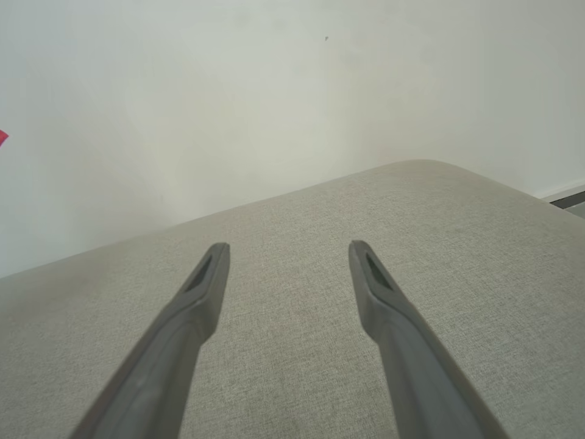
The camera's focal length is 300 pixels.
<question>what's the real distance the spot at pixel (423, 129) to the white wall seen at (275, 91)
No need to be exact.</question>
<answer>Roughly 315 mm.</answer>
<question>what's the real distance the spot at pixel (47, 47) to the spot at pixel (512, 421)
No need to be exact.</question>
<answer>Roughly 721 mm.</answer>
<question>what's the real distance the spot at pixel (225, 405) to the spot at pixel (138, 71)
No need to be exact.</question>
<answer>Roughly 544 mm.</answer>
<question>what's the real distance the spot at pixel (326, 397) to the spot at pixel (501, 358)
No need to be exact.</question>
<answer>Roughly 111 mm.</answer>
